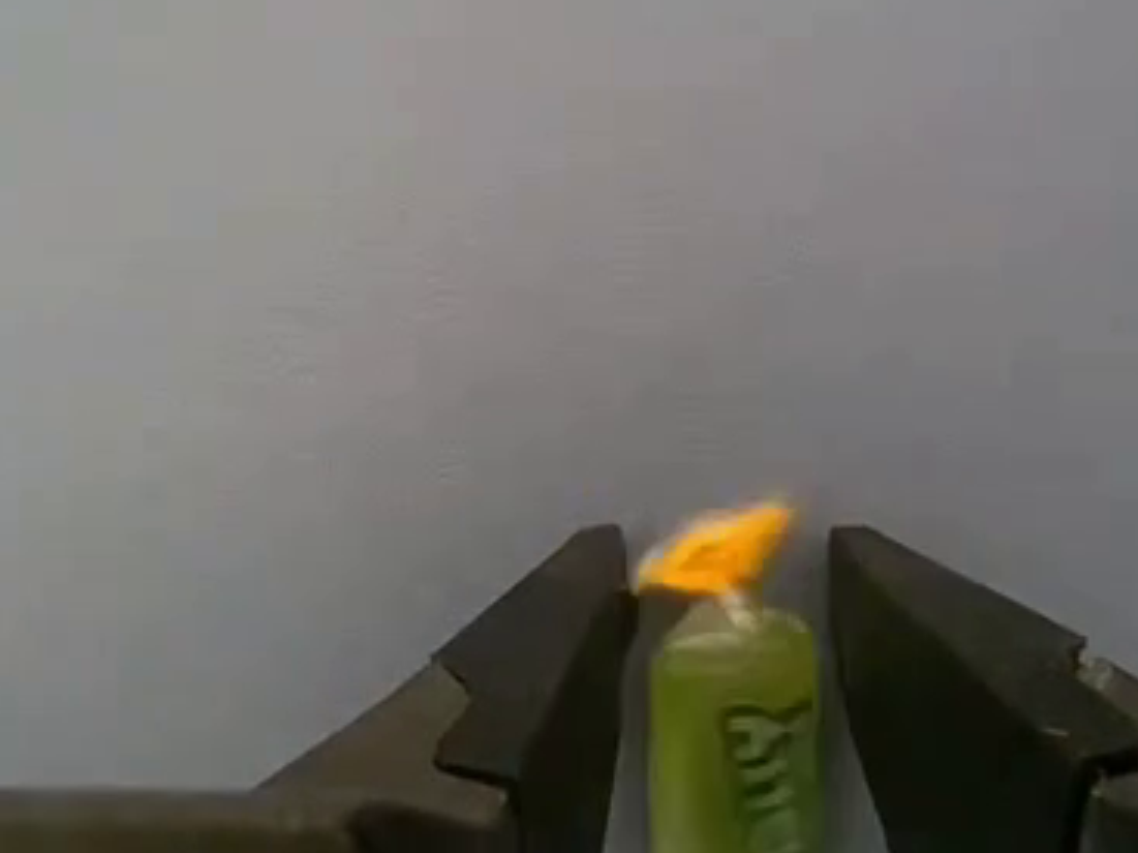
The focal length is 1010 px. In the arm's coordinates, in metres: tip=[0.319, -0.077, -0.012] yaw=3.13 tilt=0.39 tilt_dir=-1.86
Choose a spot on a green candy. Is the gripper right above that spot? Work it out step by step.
Green candy: pixel (733, 770)
Spot straight below the gripper: (713, 581)
Gap right in the picture ≈ -0.001 m
Gap up in the picture ≈ -0.017 m
Picture right, in the arm's axes = (cos(yaw), sin(yaw)) = (cos(3.13), sin(3.13)) = (-1.000, 0.012)
Picture up, in the arm's axes = (-sin(yaw), cos(yaw)) = (-0.012, -1.000)
Move = gap right * picture right + gap up * picture up = -0.001 * (-1.000, 0.012) + (-0.017) * (-0.012, -1.000) = (0.001, 0.017) m
Target = tip + move = (0.319, -0.077) + (0.001, 0.017) = (0.320, -0.060) m
Distance to move = sqrt(0.001^2 + 0.017^2) = 0.017 m
Lined up (within 0.02 m)? 0.017 < 0.02, so yes
